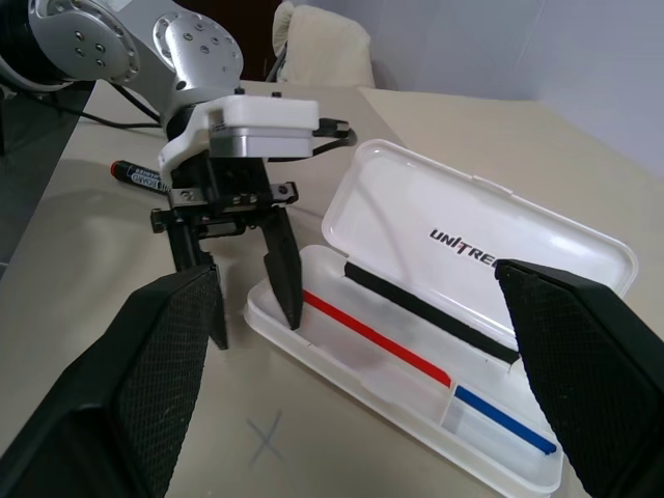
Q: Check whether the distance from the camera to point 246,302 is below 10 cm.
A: Nope.
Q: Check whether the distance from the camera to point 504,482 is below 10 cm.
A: Nope.
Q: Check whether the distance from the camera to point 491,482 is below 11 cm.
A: Nope.
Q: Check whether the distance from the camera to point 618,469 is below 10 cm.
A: Yep.
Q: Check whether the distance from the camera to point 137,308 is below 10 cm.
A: Yep.
